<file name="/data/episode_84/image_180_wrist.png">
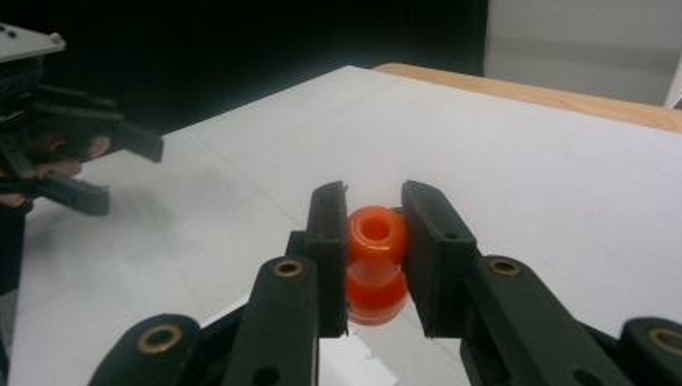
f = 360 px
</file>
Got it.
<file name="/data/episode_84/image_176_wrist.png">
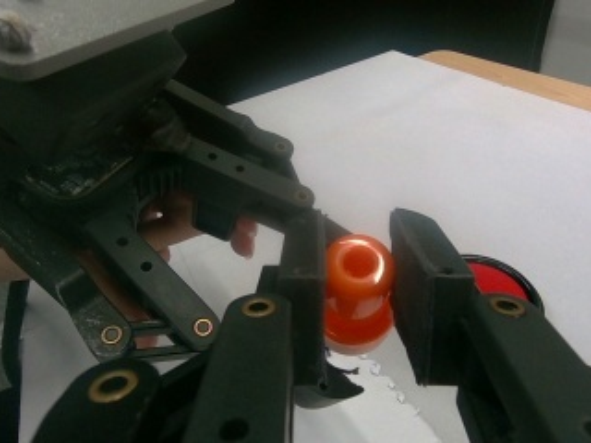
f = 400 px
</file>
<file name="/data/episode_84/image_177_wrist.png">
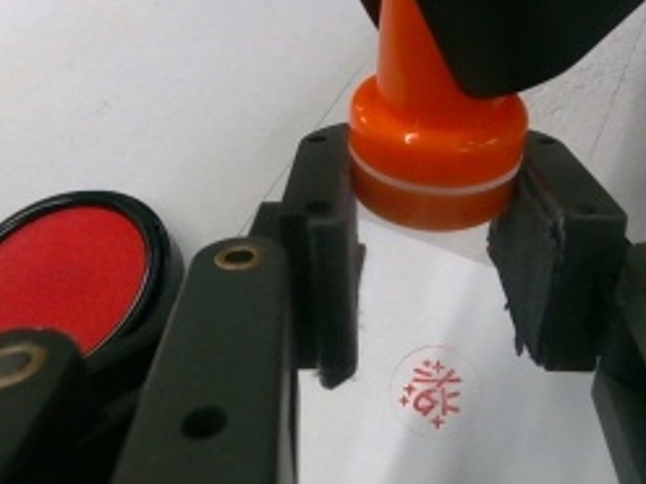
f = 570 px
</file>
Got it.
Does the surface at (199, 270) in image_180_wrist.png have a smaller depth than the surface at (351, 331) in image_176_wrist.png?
No
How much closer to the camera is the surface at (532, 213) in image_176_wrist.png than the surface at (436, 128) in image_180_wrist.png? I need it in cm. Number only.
11.4
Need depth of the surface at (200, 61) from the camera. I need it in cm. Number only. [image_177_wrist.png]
23.9
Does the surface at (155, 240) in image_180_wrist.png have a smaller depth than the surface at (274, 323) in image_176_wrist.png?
No
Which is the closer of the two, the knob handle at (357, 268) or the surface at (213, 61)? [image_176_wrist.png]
knob handle at (357, 268)
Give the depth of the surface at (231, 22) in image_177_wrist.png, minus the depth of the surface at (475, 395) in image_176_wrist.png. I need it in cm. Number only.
18.3
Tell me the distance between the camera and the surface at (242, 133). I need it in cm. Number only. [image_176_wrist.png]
14.8
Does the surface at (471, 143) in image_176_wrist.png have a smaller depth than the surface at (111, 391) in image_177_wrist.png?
No
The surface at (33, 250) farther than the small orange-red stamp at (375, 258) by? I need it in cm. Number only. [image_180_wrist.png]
22.7
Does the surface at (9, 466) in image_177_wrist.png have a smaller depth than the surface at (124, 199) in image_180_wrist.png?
Yes
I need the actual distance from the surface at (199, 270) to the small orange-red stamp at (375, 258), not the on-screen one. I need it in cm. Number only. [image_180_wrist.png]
21.2
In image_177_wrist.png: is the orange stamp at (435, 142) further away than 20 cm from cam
No
